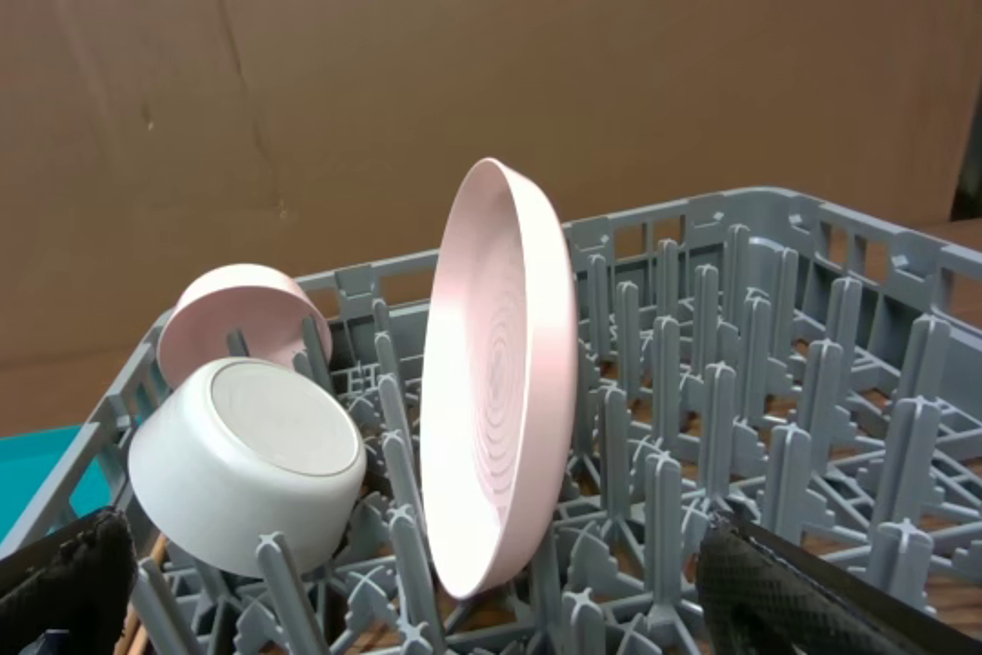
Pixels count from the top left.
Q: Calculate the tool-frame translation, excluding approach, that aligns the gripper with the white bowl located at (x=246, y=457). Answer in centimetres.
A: left 7.3 centimetres / down 8.8 centimetres
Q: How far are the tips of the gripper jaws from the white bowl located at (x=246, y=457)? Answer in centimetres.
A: 17.8 centimetres
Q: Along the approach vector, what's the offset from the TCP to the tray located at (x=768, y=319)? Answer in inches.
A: 11.1 inches
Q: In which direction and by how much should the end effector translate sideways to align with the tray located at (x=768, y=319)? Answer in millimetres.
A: right 232 millimetres
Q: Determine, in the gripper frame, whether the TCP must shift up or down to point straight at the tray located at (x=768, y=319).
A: down
